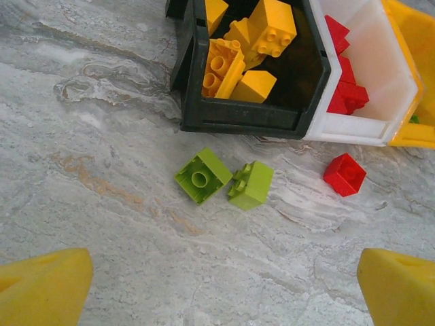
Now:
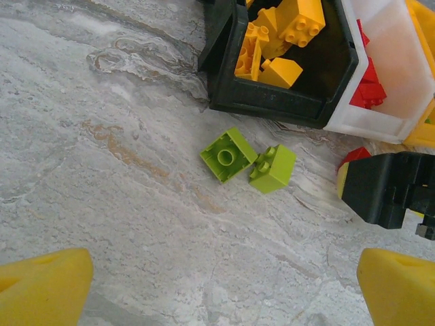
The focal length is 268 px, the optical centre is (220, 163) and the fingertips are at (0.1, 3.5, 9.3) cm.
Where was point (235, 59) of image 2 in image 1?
[200, 81]
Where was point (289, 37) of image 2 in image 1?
[261, 49]
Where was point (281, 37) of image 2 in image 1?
[253, 49]
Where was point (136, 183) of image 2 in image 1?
[110, 213]
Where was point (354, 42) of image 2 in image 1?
[326, 50]
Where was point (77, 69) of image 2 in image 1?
[44, 101]
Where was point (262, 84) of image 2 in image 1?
[232, 101]
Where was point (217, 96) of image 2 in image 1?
[186, 118]
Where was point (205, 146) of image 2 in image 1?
[179, 169]
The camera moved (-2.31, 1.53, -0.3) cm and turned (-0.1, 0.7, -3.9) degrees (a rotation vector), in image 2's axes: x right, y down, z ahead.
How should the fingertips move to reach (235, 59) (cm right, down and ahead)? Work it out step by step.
In image 1: (200, 81)
Lens distortion: small
Corrected for the turn = (200, 81) rotated by (0.1, -0.7, 3.9) degrees = (202, 79)
Parallax in x = 202 − 235 = -33 px
Pixels from centre = 202 − 220 = -18 px
Depth = (focal length × move right − pixels from centre × move ahead) / parallax = (268 × (-2.31) − (-18) × (-0.3)) / (-33) = (-619.08 − 5.4) / (-33) = -624.48 / (-33) = 18.9 cm
Right of the camera = (x − centre x) × depth / focal length = (235 − 220) × 18.9 / 268 = 1.1 cm
Down from the camera = (y − centre y) × depth / focal length = (59 − 163) × 18.9 / 268 = -7.3 cm
Offset = (right, down, depth) − fingertips = (1.1, -7.3, 18.9) − (0.1, 3.5, 9.3) = (1.0, -10.8, 9.6) cm
Would closing now pinch that exact spot? no
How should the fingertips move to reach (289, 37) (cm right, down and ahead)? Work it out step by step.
In image 1: (261, 49)
Lens distortion: small
Corrected for the turn = (261, 49) rotated by (0.1, -0.7, 3.9) degrees = (265, 52)
Parallax in x = 265 − 289 = -24 px
Pixels from centre = 265 − 220 = 45 px
Depth = (focal length × move right − pixels from centre × move ahead) / parallax = (268 × (-2.31) − 45 × (-0.3)) / (-24) = (-619.08 − (-13.5)) / (-24) = -605.58 / (-24) = 25.2 cm
Right of the camera ≈ 6.5 cm
Down from the camera ≈ -12.0 cm
Offset = (right, down, depth) − fingertips = (6.5, -12.0, 25.2) − (0.1, 3.5, 9.3) = (6.4, -15.5, 15.9) cm
Would closing now pinch that exact spot? no
